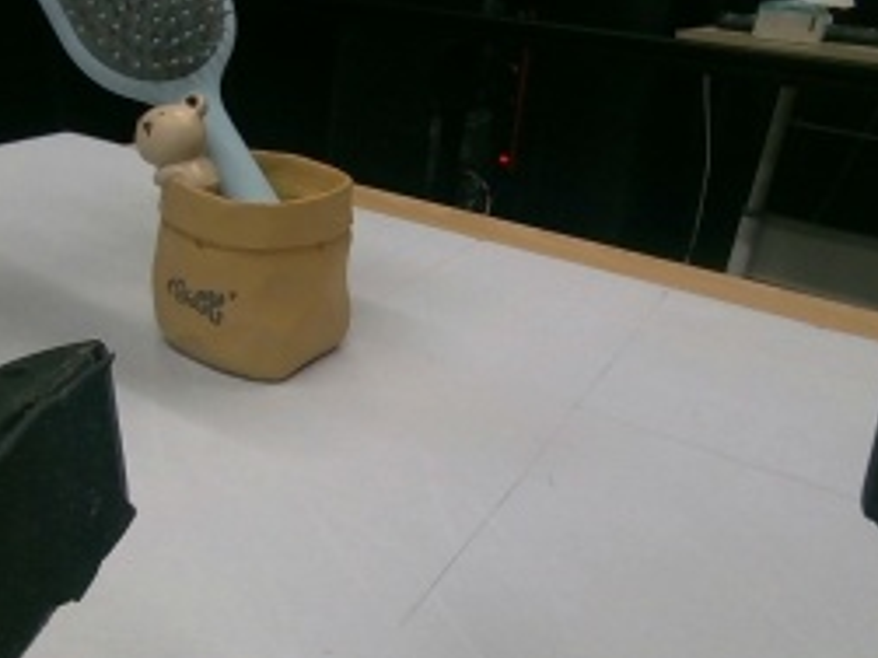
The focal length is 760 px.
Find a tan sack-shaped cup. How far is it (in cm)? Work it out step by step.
Location: (253, 257)
Opposite edges: (155, 262), (344, 268)
Size in the image = √((344 − 155)² + (268 − 262)²) = 189 px
Physical size ≈ 7.7 cm
Distance from the camera = focal length × physical size / size in the image = 760 × 7.7 / 189 = 31.0 cm
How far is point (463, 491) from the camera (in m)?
0.259
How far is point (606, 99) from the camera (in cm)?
163.4
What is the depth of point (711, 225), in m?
1.670
